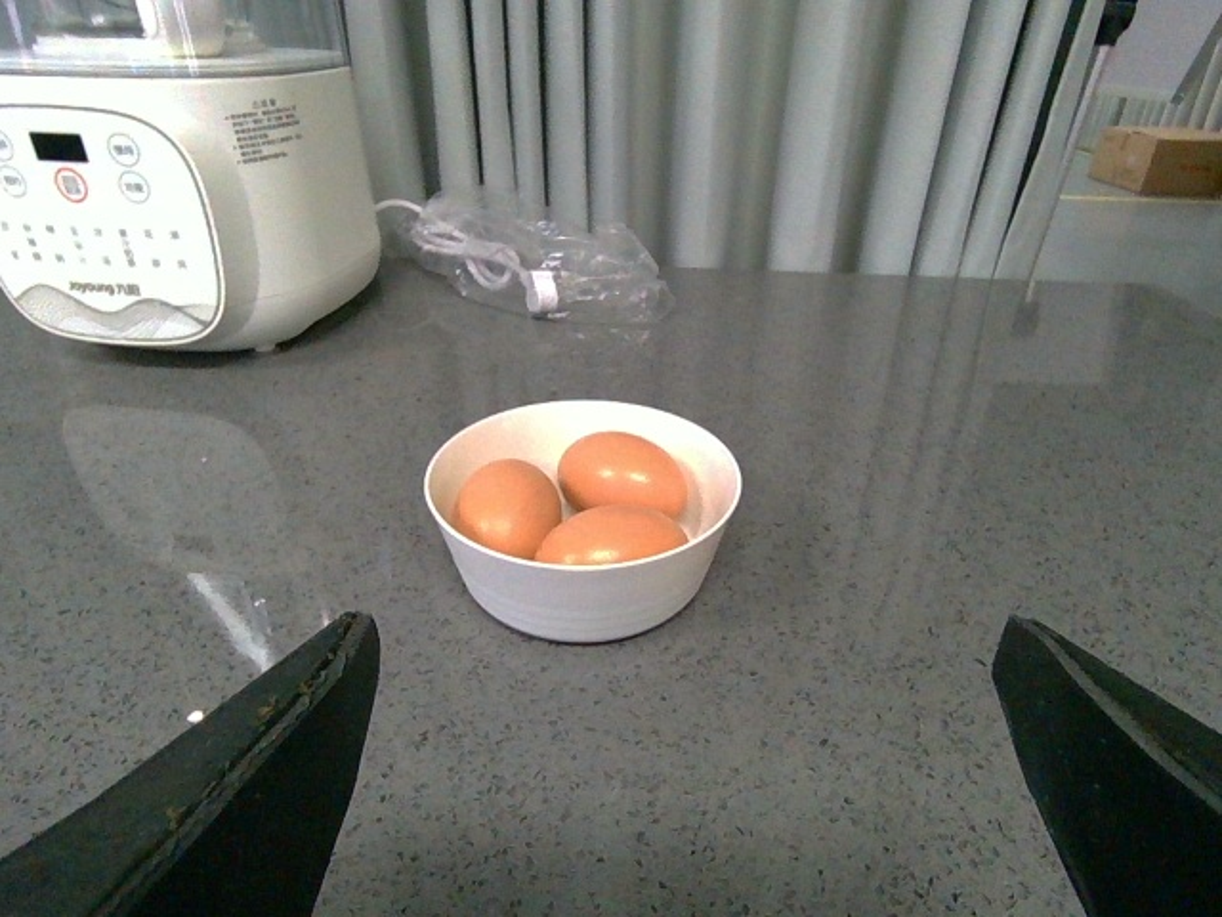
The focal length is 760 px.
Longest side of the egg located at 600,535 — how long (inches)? Roughly 1.9 inches at its longest.
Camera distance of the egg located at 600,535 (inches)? Depth: 10.2 inches.
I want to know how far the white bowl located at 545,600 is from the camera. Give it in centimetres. It's 25.2 centimetres away.
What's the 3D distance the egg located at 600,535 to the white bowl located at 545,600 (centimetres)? My estimate is 2.9 centimetres.
